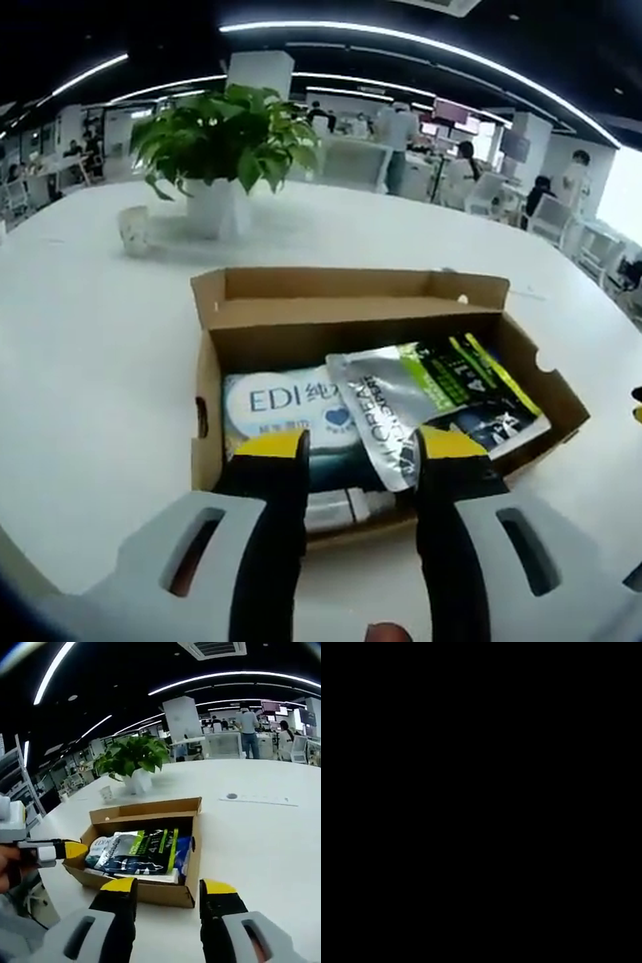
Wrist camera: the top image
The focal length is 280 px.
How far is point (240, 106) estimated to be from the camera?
33.4 centimetres

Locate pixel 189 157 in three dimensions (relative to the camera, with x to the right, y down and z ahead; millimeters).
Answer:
(-229, -267, 380)

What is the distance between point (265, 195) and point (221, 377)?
0.723 metres

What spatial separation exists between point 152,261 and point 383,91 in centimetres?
655.9

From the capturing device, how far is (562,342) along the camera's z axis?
14.58 inches

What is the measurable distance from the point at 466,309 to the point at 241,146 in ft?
1.361

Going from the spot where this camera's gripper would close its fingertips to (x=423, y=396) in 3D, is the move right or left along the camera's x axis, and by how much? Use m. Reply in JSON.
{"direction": "right", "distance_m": 0.064}

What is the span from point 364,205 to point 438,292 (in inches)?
20.66

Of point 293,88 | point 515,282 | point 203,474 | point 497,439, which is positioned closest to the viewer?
point 203,474

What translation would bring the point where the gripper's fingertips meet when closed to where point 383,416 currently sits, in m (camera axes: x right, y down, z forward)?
(0.029, 0.019, 0.056)

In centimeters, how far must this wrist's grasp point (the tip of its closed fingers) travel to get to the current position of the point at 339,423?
6.1

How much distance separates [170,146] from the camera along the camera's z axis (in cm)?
34.9

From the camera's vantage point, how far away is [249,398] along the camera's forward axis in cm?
19.7

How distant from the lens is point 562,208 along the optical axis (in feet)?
6.823

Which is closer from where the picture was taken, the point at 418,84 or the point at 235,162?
the point at 235,162

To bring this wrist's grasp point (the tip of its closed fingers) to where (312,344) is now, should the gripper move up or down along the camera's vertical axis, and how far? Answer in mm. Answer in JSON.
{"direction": "up", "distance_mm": 27}

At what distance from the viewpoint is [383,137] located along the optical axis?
90.07 inches

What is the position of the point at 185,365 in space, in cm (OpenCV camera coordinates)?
(-14.9, 4.9, 28.3)

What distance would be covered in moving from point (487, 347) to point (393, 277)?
0.560 ft

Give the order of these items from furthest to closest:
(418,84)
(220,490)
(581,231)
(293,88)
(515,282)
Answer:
(293,88) → (418,84) → (581,231) → (515,282) → (220,490)

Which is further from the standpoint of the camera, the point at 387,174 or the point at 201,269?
the point at 387,174

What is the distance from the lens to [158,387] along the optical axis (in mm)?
256

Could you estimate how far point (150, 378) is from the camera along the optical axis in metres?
0.262

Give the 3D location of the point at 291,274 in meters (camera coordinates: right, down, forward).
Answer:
(-0.039, -0.058, 0.358)

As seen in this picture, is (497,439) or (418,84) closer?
(497,439)

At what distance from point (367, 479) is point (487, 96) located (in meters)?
6.936

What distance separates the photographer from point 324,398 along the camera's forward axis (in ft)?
0.648
